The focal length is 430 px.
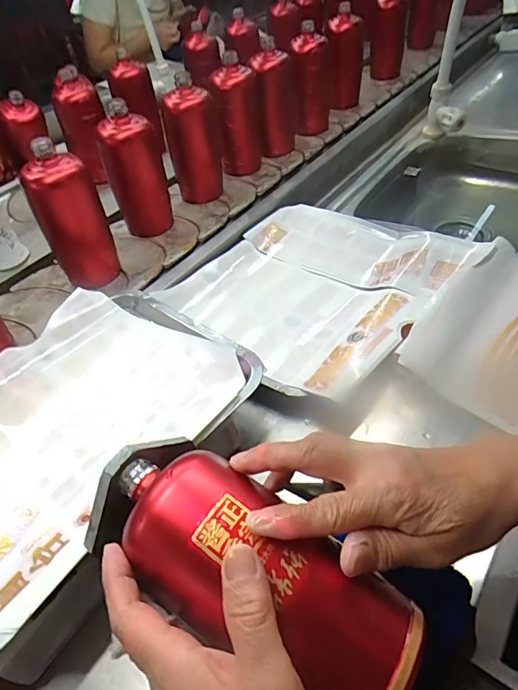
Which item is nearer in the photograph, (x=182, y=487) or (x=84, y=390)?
(x=182, y=487)

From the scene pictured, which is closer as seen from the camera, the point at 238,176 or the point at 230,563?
the point at 230,563

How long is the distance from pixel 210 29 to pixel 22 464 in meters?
1.80

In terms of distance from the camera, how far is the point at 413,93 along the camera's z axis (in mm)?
966

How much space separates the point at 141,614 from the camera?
0.706 feet

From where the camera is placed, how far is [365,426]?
42.1 centimetres

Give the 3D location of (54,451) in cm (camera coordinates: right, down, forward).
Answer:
(-18.8, 9.8, 40.0)

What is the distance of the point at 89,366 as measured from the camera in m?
0.47

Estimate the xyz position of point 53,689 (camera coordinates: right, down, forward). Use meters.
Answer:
(-0.145, 0.243, 0.307)

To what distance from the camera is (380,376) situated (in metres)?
0.43

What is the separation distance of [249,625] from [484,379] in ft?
1.11

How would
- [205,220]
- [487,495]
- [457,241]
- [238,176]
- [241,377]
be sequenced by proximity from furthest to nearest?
[238,176] > [205,220] > [457,241] > [241,377] > [487,495]

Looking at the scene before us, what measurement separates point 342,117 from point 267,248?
517 millimetres

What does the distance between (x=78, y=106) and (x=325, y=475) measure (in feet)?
2.65

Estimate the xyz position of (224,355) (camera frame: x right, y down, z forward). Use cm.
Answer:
(-3.4, 1.1, 43.3)

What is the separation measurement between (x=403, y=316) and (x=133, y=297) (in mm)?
318

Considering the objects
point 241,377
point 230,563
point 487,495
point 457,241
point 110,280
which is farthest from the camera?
point 110,280

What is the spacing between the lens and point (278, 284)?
0.61m

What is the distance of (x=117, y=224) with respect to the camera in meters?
0.73

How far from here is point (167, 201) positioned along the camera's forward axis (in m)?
0.70

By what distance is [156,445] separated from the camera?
0.31 m

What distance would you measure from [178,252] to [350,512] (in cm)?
51.0

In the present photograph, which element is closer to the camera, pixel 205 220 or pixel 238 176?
pixel 205 220
